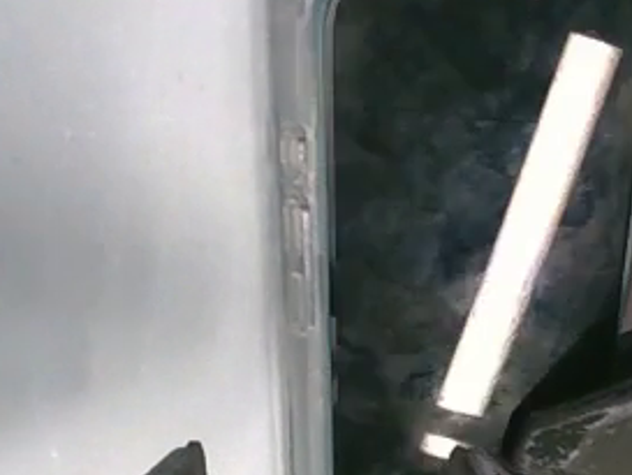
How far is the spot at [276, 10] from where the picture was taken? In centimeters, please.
about 16.4 centimeters

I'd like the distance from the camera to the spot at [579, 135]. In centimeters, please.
about 18.6 centimeters

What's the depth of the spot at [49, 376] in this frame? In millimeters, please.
about 154 millimeters

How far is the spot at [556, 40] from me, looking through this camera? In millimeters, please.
about 179 millimeters

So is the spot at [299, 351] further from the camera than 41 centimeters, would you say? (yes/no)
no

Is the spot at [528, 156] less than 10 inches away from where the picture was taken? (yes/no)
yes

